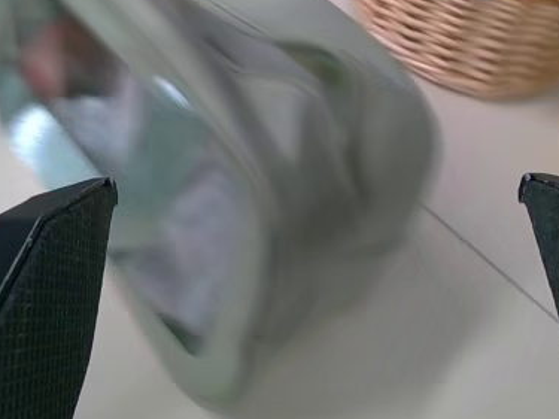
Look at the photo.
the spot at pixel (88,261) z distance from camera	87 mm
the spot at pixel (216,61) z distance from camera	181 mm
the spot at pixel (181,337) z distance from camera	246 mm
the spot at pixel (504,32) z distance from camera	393 mm
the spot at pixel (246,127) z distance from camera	172 mm
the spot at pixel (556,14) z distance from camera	383 mm
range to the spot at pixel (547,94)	453 mm
